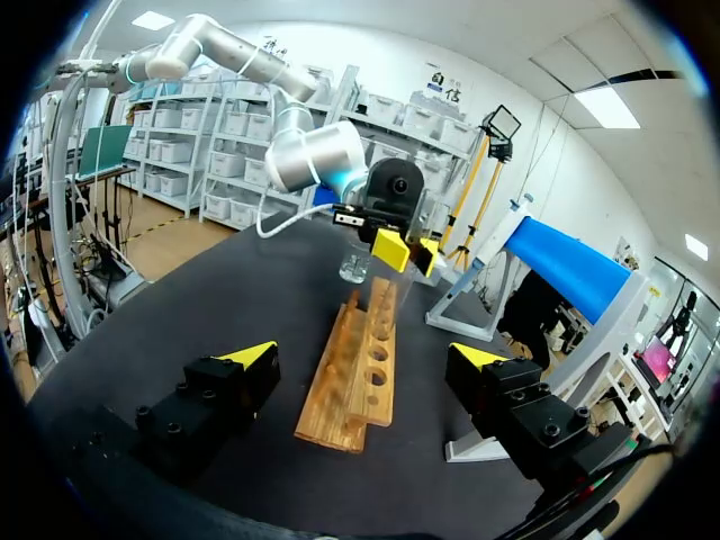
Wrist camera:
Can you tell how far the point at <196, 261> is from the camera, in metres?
0.373 metres.
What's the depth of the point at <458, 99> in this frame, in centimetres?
187.5 centimetres.
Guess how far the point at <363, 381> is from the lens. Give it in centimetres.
17.9 centimetres.
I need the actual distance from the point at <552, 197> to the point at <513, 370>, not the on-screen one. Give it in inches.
123.1 inches.
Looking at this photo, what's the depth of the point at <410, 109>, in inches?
62.7 inches.
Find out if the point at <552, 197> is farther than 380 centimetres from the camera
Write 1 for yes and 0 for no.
0
